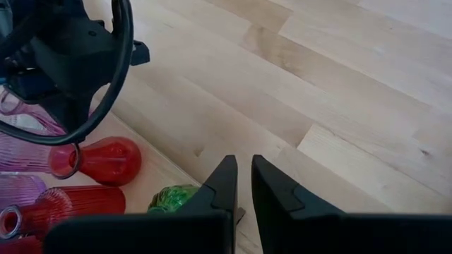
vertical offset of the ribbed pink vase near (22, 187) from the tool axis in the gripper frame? The up/down move of the end effector in its own frame that lines it up with the ribbed pink vase near (22, 187) is 14.3 cm down.
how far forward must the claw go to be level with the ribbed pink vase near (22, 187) The forward offset of the ribbed pink vase near (22, 187) from the gripper's fingertips along the tool axis is 18.0 cm.
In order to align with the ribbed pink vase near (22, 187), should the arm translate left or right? The side of the gripper that the ribbed pink vase near (22, 187) is on is the left.
